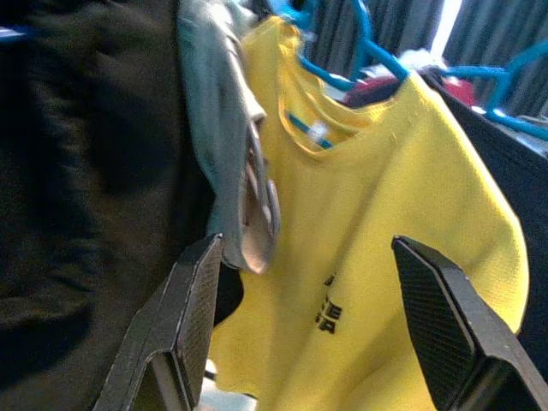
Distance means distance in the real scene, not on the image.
Distance (pixel [409, 303], pixel [157, 319]):
0.072 m
farther target (pixel [368, 166], pixel [281, 136]):
pixel [281, 136]
depth at pixel [157, 319]:
0.074 m
pixel [409, 109] depth:
0.193 m
